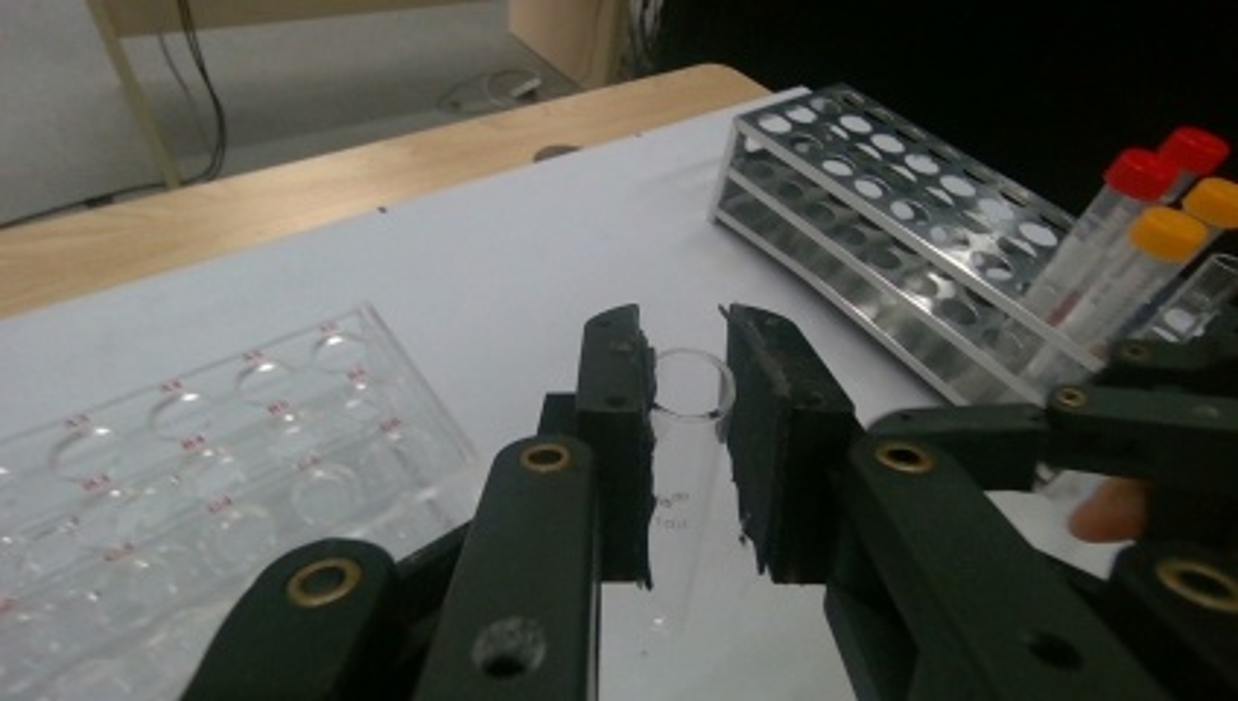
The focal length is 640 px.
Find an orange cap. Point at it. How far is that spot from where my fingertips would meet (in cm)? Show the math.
Where the fingertips would meet: pixel (675, 362), depth ≈ 11.2 cm
Orange cap: pixel (1166, 235), depth ≈ 22.9 cm
Ahead = object depth - fingertip depth = 22.9 - 11.2 = 11.7 cm
Right of the fingertips ≈ 18.9 cm
Down from the fingertips ≈ -4.4 cm
Distance = √(ahead² + right² + down²) = √(11.7² + 18.9² + (-4.4)²) = 22.7 cm
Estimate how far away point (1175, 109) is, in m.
0.772
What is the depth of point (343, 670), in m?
0.049
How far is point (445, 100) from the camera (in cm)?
183.5
